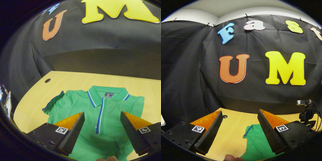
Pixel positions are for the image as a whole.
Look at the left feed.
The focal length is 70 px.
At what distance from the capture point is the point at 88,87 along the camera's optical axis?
34.4 centimetres

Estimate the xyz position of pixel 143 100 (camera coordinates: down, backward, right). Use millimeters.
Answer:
(86, -180, 228)

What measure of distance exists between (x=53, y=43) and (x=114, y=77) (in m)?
0.47

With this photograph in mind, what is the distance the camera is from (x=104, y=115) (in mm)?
195

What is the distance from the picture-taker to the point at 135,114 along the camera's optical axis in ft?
0.50

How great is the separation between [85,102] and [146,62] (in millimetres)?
327

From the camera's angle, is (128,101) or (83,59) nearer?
(128,101)

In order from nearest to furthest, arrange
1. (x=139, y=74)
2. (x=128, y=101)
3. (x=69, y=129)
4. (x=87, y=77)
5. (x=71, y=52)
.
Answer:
(x=69, y=129)
(x=128, y=101)
(x=139, y=74)
(x=71, y=52)
(x=87, y=77)

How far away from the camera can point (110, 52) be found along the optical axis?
263mm

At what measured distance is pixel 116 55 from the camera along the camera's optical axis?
261 mm

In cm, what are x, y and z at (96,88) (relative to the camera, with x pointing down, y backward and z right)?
(4.1, -31.6, 6.9)

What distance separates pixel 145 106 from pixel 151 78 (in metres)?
0.21

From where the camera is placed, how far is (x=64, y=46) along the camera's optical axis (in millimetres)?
370

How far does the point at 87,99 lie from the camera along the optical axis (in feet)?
0.90

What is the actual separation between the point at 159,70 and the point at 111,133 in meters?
0.38

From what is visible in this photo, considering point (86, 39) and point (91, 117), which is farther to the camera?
point (86, 39)

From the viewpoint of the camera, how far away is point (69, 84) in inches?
15.91
